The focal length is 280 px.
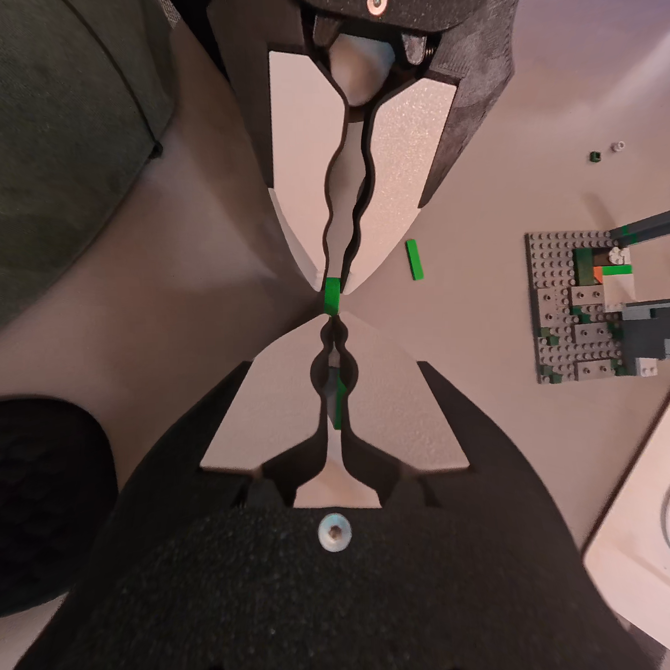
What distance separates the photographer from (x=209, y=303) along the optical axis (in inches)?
8.09

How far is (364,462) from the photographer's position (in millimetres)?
70

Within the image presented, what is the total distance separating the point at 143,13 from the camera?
15.4 cm

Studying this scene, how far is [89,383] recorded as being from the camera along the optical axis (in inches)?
7.60

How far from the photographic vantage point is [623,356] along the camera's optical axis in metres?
0.248

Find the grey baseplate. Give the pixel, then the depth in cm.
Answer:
(565, 312), 24.0 cm

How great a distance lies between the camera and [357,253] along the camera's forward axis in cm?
13.2

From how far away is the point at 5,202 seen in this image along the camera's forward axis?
5.36 inches

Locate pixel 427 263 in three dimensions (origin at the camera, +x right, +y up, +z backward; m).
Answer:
(0.076, 0.058, -0.230)

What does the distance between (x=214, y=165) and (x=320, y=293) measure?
0.122 m

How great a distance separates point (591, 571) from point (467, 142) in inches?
13.82

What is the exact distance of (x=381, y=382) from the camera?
87mm

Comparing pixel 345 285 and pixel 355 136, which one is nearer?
pixel 345 285

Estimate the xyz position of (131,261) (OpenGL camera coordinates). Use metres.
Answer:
(-0.144, 0.052, -0.198)

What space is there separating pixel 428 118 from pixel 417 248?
0.128 metres

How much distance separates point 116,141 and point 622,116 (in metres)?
0.410

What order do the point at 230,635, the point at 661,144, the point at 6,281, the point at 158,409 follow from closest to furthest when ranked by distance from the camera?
the point at 230,635, the point at 6,281, the point at 158,409, the point at 661,144

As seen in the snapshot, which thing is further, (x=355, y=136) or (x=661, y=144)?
(x=661, y=144)
